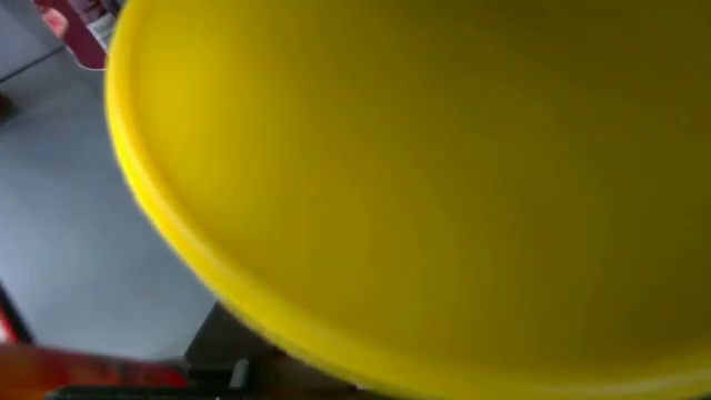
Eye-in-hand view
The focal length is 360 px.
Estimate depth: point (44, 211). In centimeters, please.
approx. 28.4cm
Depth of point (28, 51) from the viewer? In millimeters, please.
approx. 383mm
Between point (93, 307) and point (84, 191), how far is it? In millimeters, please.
approx. 101mm
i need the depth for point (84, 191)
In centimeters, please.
approx. 29.2cm
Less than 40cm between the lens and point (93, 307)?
yes
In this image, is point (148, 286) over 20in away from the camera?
no
